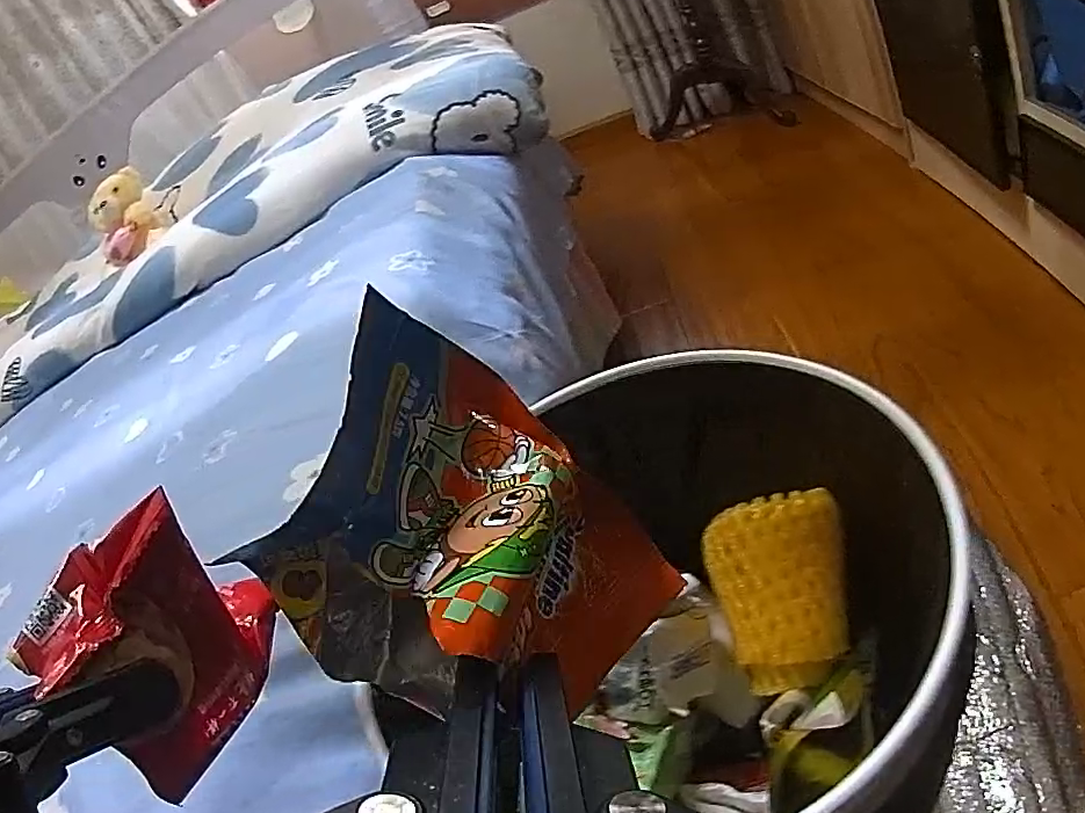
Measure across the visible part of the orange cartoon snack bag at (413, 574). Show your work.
Actual span ≈ 6.0 cm
Edges: (331, 674), (540, 422)
Span in the image = √((540 − 331)² + (674 − 422)²) = 327 px
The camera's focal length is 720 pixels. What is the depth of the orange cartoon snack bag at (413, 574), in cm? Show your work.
Distance = focal length × actual span / span in the image = 720 × 6.0 / 327 = 13.2 cm
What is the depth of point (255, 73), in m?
1.364
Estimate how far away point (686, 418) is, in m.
0.272
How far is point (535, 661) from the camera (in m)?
0.118
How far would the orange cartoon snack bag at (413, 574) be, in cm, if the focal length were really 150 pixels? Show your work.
Distance = focal length × actual span / span in the image = 150 × 6.0 / 327 = 2.8 cm
